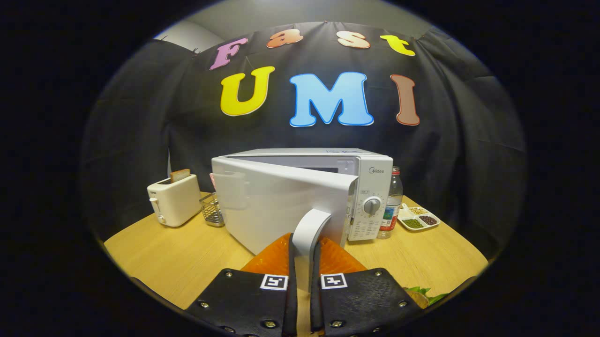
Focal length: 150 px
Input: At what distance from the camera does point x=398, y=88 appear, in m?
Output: I'd say 0.489 meters.
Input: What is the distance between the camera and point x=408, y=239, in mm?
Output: 307 millimeters or so.
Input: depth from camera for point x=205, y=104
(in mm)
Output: About 642 millimeters from the camera.
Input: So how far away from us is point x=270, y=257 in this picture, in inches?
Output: Looks like 3.6 inches.
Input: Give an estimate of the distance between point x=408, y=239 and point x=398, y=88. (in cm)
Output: I get 69.3 centimeters.
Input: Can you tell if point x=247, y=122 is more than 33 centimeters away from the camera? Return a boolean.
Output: true
